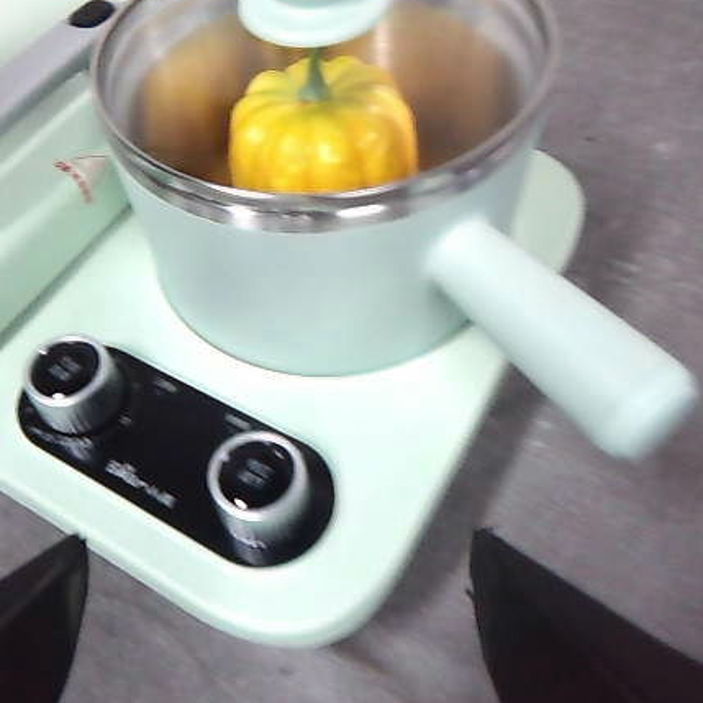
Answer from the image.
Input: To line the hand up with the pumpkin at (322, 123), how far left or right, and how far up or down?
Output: Just 1.8 centimetres right and 6.1 centimetres up.
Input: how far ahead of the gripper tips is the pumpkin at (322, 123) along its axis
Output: It's 20.3 centimetres.
